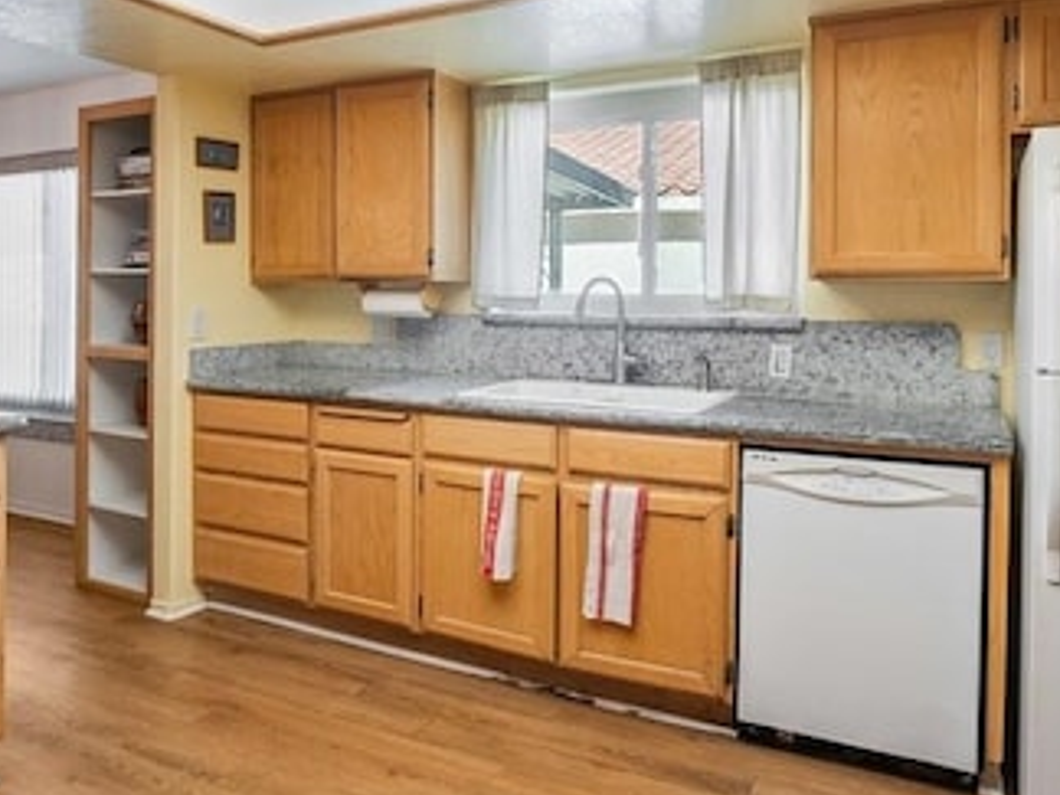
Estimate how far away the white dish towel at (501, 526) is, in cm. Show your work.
Endpoints: (502, 469), (497, 584)
Actual span ≈ 35.6 cm
Span in pixels = √((502 − 497)² + (584 − 469)²) = 115 px
Focal length ≈ 890 px
Depth = focal length × actual span ÷ span in pixels = 890 × 35.6 ÷ 115 = 275.5 cm
